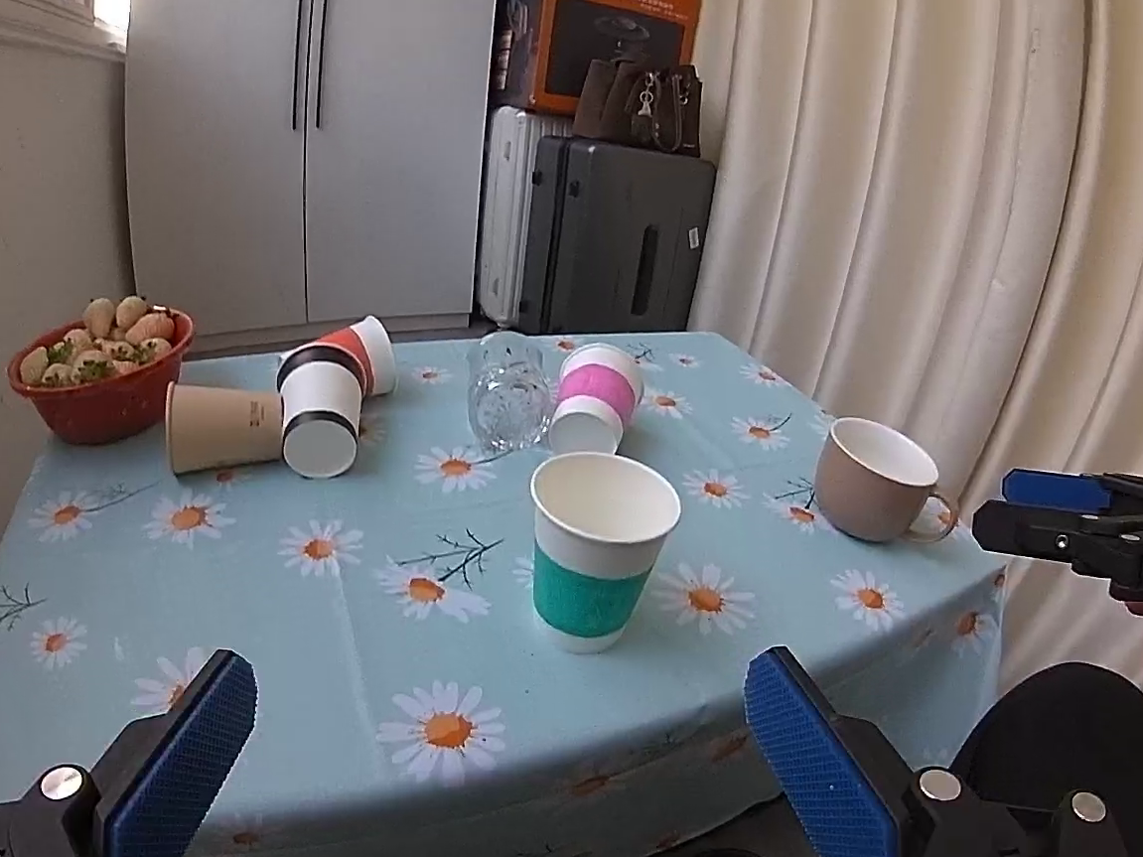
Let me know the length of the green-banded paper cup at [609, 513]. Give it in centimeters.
About 10.6 centimeters.
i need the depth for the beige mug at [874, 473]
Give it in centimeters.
Around 39.6 centimeters.
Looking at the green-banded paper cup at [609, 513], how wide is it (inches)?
It measures about 2.4 inches.
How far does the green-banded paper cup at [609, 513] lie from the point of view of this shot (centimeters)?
Its depth is about 32.9 centimeters.
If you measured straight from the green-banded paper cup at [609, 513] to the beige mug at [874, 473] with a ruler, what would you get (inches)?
About 9.0 inches apart.
